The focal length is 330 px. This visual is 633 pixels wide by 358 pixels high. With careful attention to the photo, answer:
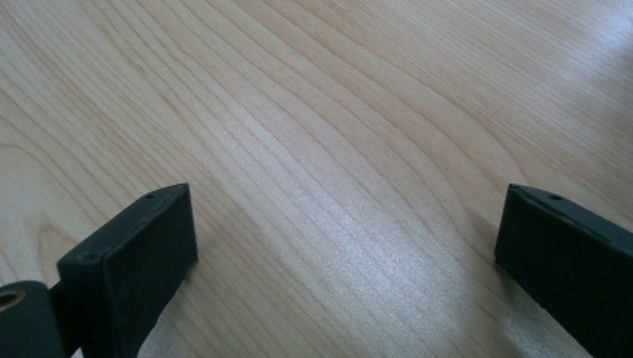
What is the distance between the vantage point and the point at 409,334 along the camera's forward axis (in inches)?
3.50

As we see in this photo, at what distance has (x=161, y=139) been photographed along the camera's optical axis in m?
0.117

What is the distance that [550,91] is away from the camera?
0.127 m

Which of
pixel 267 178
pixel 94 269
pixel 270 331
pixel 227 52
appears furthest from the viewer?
pixel 227 52

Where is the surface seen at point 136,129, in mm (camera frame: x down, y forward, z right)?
(-18, 119, -66)

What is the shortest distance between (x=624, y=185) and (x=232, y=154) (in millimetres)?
134

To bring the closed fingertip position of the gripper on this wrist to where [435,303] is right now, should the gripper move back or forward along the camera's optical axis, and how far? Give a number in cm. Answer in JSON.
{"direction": "back", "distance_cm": 2.0}

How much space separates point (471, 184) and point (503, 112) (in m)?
0.036

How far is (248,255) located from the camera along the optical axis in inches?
3.88

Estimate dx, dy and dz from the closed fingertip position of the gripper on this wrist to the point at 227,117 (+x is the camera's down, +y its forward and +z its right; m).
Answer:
(-0.030, 0.009, -0.042)

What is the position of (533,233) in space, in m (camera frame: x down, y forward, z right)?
(0.012, 0.072, 0.049)

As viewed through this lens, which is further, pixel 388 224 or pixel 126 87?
pixel 126 87

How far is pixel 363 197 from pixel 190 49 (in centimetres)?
9.7

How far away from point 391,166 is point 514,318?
5.7 cm

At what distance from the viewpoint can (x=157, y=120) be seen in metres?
0.121

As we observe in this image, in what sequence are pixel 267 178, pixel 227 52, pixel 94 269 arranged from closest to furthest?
pixel 94 269, pixel 267 178, pixel 227 52

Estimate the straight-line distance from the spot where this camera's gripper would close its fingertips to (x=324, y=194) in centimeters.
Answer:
0.8

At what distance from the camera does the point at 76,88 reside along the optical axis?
12.8 centimetres

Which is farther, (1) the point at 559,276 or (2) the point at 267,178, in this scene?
(2) the point at 267,178

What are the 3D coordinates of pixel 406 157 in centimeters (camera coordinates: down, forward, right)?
(-0.7, 11.4, 3.2)

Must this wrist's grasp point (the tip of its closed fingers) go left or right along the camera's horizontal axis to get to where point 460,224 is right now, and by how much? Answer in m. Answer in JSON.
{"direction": "right", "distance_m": 0.037}

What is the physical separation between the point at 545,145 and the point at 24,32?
0.722ft

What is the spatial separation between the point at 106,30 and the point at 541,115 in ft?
0.606

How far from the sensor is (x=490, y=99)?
12.6 centimetres

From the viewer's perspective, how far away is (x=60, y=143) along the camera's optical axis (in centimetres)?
11.6

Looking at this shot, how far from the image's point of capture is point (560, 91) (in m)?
0.127
